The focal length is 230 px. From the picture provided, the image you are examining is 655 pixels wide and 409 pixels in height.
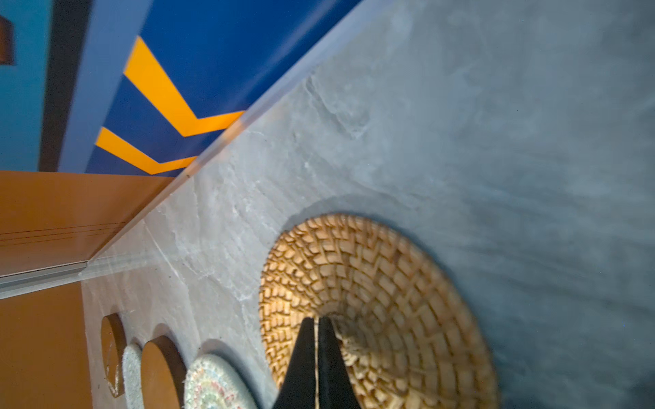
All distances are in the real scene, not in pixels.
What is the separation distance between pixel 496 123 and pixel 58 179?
0.31 m

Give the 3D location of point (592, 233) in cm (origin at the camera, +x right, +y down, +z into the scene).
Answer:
(6.9, 0.8, 5.8)

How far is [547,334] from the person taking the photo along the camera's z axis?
63 mm

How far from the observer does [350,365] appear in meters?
0.10

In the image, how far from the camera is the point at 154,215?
0.797ft

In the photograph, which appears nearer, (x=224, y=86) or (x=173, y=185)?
(x=224, y=86)

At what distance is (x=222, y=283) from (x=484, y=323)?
154 mm

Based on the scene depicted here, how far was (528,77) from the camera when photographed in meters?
0.06

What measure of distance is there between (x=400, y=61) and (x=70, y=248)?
0.64 metres

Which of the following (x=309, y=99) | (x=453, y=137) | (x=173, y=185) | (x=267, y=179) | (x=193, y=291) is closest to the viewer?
(x=453, y=137)

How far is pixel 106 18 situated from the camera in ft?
0.31

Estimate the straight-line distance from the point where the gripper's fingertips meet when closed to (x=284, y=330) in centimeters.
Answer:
3.2

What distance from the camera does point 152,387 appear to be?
0.23m

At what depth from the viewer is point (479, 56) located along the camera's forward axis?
0.232ft

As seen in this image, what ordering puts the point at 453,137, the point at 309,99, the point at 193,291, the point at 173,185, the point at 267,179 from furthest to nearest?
the point at 173,185, the point at 193,291, the point at 267,179, the point at 309,99, the point at 453,137

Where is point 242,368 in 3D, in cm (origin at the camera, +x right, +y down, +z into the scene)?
(-5.2, 10.7, 15.3)

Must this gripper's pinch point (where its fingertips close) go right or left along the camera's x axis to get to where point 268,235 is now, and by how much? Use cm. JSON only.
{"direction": "left", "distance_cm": 2.8}

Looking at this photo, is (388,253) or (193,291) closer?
(388,253)

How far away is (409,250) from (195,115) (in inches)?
6.59

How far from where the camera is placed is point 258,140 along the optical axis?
0.446 feet

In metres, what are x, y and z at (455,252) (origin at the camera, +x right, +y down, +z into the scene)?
(0.045, 0.017, 0.076)

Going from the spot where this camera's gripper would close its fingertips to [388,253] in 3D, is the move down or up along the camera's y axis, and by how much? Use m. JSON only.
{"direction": "up", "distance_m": 0.031}

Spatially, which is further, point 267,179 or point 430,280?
point 267,179

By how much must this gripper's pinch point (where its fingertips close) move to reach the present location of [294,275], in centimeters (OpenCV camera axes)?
(-1.2, -1.5, 1.9)

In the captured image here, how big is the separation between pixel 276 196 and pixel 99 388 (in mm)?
658

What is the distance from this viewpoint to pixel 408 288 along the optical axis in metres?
0.08

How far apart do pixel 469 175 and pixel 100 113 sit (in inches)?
7.90
